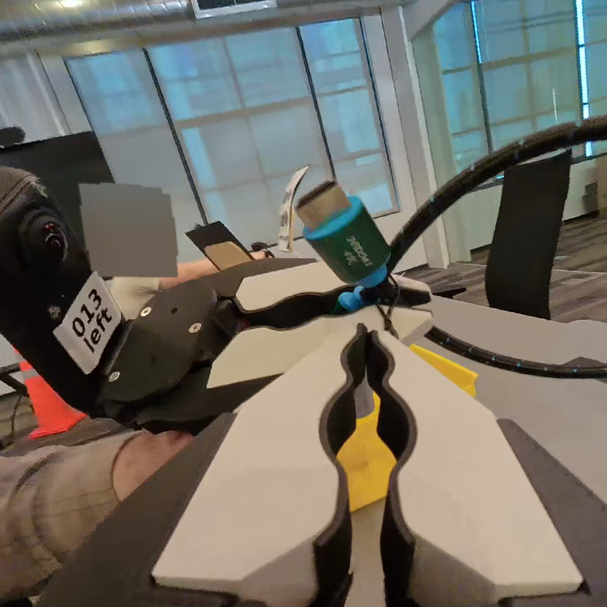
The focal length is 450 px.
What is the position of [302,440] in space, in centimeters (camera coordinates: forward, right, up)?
(8.6, 0.0, -2.8)

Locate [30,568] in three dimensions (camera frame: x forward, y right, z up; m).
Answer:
(0.293, -0.173, -0.174)

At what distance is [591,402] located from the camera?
51.6 cm

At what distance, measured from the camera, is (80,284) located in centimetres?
20.9

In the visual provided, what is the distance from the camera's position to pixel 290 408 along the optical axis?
9.6cm

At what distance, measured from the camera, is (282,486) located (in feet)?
0.248

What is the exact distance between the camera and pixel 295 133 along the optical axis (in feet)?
17.256

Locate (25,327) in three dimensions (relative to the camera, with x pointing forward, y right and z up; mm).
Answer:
(189, -104, -12)

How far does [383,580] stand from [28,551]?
0.261 meters

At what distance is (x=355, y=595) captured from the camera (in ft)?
1.122

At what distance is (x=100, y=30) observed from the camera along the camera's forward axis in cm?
420.3

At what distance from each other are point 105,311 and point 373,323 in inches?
5.13

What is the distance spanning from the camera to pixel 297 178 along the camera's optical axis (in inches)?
95.06

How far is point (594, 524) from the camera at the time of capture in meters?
0.061
